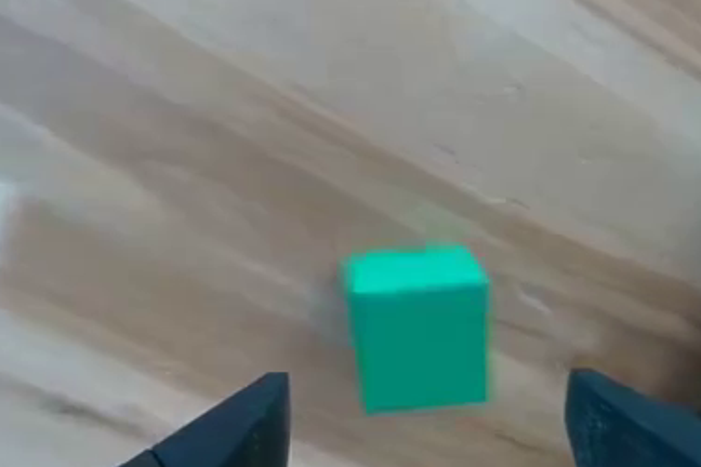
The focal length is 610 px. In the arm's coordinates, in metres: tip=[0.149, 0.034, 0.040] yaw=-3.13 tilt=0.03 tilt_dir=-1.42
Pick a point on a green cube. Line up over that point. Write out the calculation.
Green cube: pixel (417, 291)
Going straight down, the gripper lands at: (423, 333)
Offset right in the image ≈ -0.001 m
Offset up in the image ≈ 0.009 m
Image right, in the arm's axes = (cos(yaw), sin(yaw)) = (cos(-3.13), sin(-3.13)) = (-1.000, -0.012)
Image up, in the arm's axes = (-sin(yaw), cos(yaw)) = (0.012, -1.000)
Move = offset right × image right + offset up × image up = -0.001 × (-1.000, -0.012) + 0.009 × (0.012, -1.000) = (0.001, -0.009) m
New position = tip + move = (0.149, 0.034) + (0.001, -0.009) = (0.150, 0.025) m
Length of the move = √(0.001² + (-0.009)²) = 0.009 m
Lined up before the move (within 0.02 m)? 0.009 < 0.02, so yes
